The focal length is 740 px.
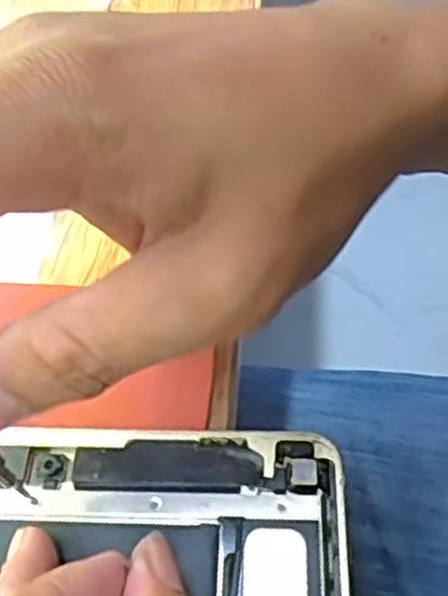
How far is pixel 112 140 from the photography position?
120 mm

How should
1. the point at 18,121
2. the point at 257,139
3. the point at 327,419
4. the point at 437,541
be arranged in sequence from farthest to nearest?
the point at 327,419, the point at 437,541, the point at 257,139, the point at 18,121

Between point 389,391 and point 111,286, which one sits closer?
point 111,286

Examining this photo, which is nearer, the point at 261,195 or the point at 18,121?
the point at 18,121

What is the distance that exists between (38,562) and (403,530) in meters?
0.252

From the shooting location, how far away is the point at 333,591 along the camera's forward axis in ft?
0.673

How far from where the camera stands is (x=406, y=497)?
40.2 centimetres

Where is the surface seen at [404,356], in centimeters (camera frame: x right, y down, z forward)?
(25.0, 8.0, 104.5)

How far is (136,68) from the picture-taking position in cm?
12.6

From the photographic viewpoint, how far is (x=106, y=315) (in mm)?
143

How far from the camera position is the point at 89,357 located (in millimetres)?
145

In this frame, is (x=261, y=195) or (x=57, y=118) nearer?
(x=57, y=118)

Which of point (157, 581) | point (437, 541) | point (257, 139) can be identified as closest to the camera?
point (257, 139)

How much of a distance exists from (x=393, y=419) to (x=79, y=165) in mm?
341

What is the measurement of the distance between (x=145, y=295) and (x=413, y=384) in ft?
1.099

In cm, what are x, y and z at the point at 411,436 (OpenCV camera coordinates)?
(10.3, 7.5, 41.6)

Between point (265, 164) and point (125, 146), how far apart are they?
0.027 m

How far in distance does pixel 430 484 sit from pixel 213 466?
217 mm

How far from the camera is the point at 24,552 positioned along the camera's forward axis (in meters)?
0.196

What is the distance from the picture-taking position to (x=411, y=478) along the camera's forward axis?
1.324ft

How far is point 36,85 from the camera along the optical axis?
0.377 feet

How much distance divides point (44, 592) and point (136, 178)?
0.303 feet

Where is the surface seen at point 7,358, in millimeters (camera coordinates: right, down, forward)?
(-42, 12, 147)
